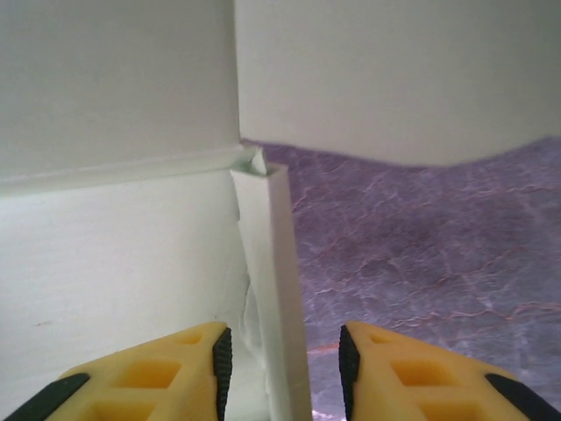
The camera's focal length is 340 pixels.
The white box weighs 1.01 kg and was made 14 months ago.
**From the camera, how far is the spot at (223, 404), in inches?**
approximately 3.3 in

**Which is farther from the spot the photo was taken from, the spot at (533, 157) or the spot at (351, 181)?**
the spot at (351, 181)

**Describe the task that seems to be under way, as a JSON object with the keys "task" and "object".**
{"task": "gripping or moving part of a box, perhaps to open or close it", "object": "white box"}

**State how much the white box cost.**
The photo doesn't show what the white box cost, so I can't tell.

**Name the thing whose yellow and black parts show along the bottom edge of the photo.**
It is the gripper, with its two fingers showing.

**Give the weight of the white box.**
The white box weighs 1.01 kg.

